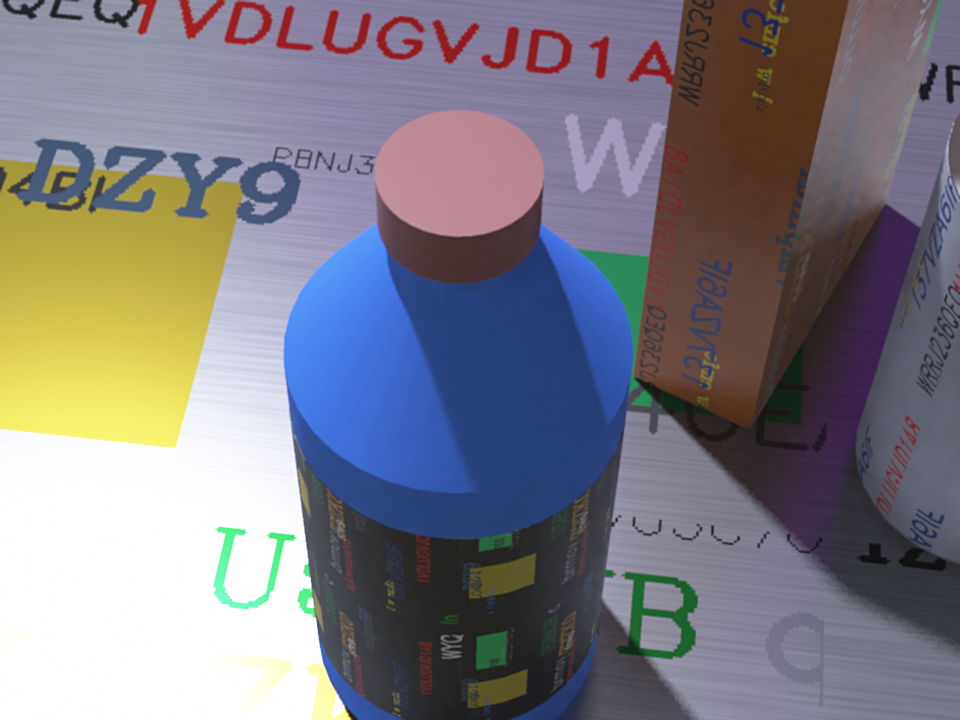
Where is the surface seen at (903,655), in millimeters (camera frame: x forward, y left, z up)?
(460, -105, -73)

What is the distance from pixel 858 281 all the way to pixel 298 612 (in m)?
0.188

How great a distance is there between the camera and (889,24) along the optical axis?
427mm

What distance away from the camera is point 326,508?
37.6 cm

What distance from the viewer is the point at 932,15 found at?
1.565 feet

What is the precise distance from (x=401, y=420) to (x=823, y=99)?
12.3cm

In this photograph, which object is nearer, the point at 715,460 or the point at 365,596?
the point at 365,596

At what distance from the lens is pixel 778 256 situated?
441 millimetres

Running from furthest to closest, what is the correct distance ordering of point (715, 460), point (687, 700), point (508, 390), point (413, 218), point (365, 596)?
point (715, 460) > point (687, 700) > point (365, 596) > point (508, 390) > point (413, 218)

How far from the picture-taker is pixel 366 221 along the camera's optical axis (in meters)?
0.541

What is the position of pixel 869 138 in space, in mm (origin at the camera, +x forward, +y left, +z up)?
(470, -99, 56)

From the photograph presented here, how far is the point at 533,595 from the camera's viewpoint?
0.387m

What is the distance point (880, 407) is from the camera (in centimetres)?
46.2

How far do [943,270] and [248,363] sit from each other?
0.196 metres

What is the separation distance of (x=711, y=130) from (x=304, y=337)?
0.383 ft

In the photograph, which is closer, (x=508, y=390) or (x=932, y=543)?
(x=508, y=390)

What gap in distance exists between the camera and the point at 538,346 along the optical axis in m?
0.343

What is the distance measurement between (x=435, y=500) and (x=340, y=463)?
20mm

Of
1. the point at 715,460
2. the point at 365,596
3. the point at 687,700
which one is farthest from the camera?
the point at 715,460

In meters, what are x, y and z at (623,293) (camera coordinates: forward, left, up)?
(0.527, -0.041, 0.019)

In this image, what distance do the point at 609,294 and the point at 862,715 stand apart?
0.144 metres

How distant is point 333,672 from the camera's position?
444 mm
